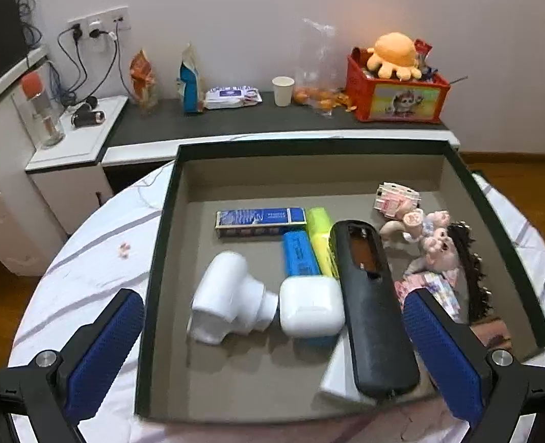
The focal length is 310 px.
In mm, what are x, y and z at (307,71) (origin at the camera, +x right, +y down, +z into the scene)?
(119, -499, 966)

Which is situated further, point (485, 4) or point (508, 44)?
point (508, 44)

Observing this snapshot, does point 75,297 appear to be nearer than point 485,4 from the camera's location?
Yes

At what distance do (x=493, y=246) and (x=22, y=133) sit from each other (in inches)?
46.63

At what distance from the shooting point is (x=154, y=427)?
0.568 feet

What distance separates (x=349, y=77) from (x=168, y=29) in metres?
0.659

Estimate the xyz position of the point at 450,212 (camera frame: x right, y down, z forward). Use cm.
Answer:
(18.7, -0.7, 29.3)

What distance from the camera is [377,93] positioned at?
35.21 inches

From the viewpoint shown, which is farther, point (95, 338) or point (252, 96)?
point (252, 96)

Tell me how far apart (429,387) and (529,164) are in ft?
6.789

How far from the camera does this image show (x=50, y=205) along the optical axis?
91.8cm

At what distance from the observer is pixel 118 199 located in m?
0.312

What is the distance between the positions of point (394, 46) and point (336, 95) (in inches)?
11.08

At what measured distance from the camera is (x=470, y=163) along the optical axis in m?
1.453

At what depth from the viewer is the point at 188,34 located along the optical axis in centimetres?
89.8

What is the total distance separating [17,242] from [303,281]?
1107mm

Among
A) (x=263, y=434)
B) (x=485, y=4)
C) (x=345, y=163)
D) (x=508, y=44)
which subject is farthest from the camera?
(x=508, y=44)

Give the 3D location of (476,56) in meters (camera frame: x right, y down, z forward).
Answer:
(0.875, -0.681, 0.995)

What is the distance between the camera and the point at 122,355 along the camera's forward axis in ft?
0.290

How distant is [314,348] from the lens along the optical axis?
21.4cm

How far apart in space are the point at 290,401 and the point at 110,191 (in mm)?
916

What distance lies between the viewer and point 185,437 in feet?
0.562

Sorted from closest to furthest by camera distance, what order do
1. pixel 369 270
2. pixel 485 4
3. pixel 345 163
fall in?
pixel 369 270 → pixel 345 163 → pixel 485 4
